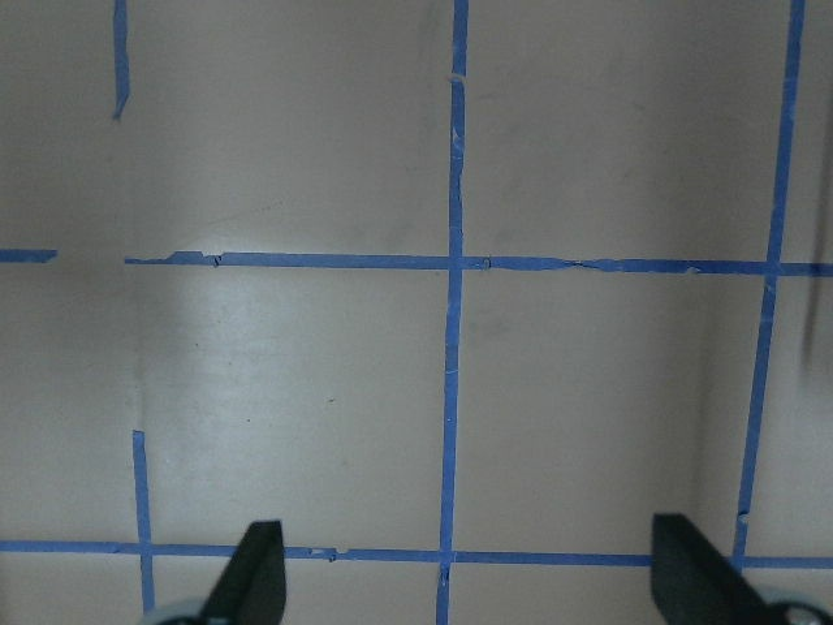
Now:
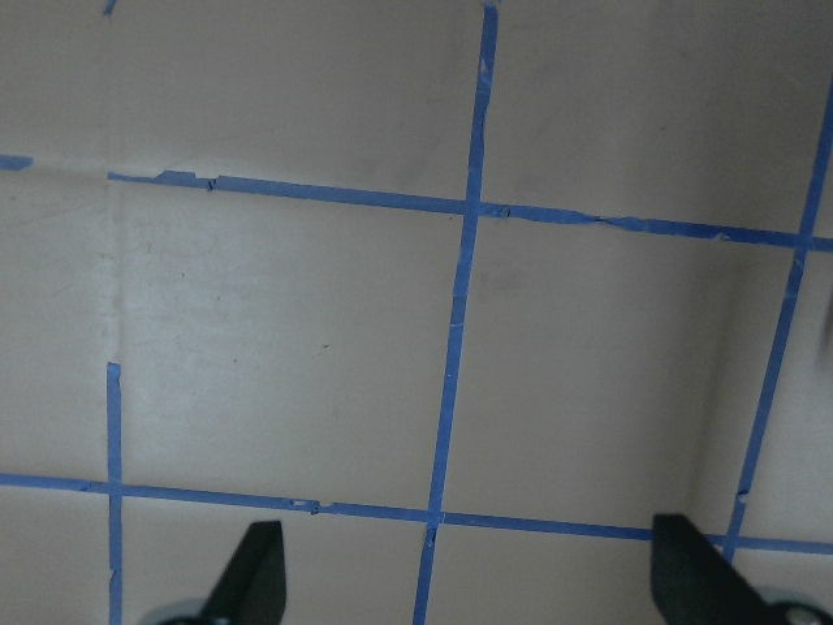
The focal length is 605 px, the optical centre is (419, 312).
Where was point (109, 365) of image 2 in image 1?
[135, 432]
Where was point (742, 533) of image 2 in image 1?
[747, 553]
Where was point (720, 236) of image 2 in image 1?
[691, 269]
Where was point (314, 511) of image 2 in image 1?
[332, 558]
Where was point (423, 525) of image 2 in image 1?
[436, 565]
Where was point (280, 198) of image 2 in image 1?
[280, 268]
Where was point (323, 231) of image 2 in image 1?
[321, 294]
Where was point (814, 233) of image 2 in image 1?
[781, 260]
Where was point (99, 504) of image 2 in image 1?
[131, 565]
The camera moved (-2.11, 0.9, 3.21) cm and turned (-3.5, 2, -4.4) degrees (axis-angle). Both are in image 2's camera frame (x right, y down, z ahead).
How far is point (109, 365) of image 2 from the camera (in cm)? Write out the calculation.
In image 1: (135, 432)
Lens distortion: small
With the camera's turn undone = (135, 432) rotated by (3.5, -2, 4.4) degrees = (104, 373)
Parallax in y = 373 - 365 = 8 px, too small to triangulate
Depth by eye ≈ 44.1 cm
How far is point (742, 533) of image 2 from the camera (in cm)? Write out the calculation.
In image 1: (747, 553)
Lens distortion: small
With the camera's turn undone = (747, 553) rotated by (3.5, -2, 4.4) degrees = (696, 530)
Parallax in x = 696 - 742 = -46 px
Pixels from centre = 696 - 419 = 277 px
Depth = (focal length * move right - pixels from centre * move ahead) / parallax = (605 * (-2.11) - 277 * 3.21) / (-46) = (-1276.55 - 889.17) / (-46) = -2165.72 / (-46) = 47.1 cm
